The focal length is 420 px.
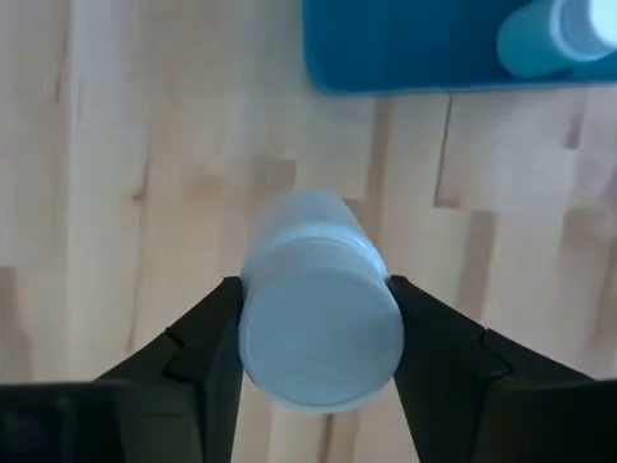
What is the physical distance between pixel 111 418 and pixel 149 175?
232mm

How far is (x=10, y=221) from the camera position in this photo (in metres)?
0.240

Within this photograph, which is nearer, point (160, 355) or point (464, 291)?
point (160, 355)

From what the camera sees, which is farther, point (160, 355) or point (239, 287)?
point (239, 287)

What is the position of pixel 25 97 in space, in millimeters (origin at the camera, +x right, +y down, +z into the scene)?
(-165, -78, 231)

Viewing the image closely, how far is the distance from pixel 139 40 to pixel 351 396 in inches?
9.11

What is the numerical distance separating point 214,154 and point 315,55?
8.4 cm

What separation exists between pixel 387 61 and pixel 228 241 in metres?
0.145

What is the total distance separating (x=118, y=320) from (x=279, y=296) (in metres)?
0.212

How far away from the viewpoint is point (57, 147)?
23.7cm

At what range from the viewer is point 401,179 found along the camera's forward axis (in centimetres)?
26.4

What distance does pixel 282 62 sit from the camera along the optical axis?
246 mm

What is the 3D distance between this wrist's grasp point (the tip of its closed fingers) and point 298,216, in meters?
0.024

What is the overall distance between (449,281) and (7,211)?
0.279 m

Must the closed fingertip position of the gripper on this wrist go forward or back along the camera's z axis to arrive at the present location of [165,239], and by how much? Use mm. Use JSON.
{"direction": "forward", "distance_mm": 143}

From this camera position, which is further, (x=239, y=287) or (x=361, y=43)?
(x=361, y=43)

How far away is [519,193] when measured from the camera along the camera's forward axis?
0.274 meters

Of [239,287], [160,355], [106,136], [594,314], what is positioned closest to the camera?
[160,355]

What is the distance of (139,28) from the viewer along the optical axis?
9.19 inches

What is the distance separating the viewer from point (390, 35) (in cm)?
24.9

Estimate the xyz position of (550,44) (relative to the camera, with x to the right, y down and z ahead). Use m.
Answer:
(0.119, -0.092, 0.212)

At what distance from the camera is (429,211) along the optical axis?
269mm

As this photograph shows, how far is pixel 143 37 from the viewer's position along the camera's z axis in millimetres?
234

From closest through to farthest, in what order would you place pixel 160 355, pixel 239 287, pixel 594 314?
pixel 160 355
pixel 239 287
pixel 594 314

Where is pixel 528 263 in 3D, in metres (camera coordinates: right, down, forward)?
(0.144, 0.021, 0.283)

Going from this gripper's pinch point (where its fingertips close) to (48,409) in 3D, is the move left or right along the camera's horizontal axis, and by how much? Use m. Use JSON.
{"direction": "left", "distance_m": 0.024}

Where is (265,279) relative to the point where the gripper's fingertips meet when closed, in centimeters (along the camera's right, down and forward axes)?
(-1.3, -0.8, -2.1)
